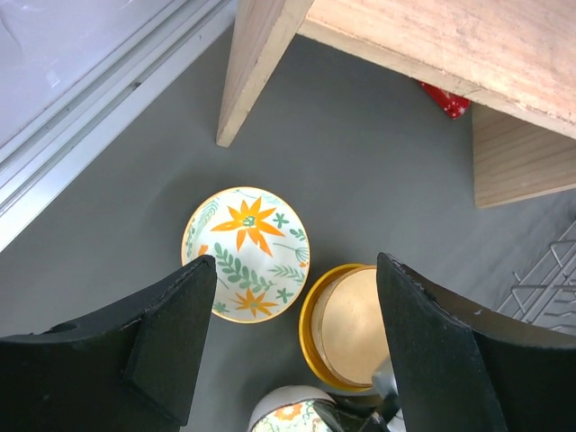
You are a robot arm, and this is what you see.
Report the distance the orange-yellow bowl near x=312, y=357 lies ahead of the fingertips along the gripper's heading. Answer in millimeters.

29

Report the distance the scalloped cream bowl near x=255, y=236 lies ahead of the fingertips along the gripper's heading. Answer in millimeters.

137

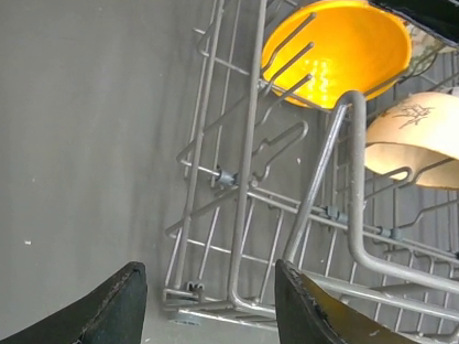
Report the distance the orange-yellow bowl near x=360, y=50 lies ahead of the fingertips along the gripper's heading. Answer in millimeters.

276

